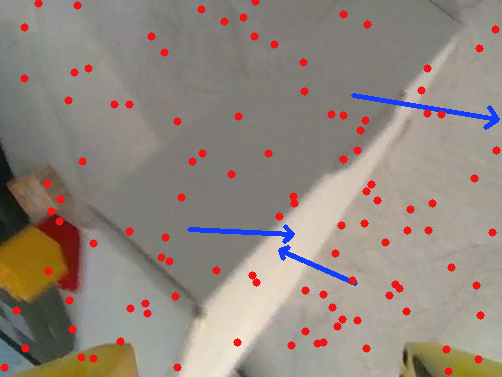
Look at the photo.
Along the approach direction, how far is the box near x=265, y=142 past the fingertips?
1.8 in
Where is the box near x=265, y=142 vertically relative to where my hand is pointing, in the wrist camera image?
Up by 0.8 in
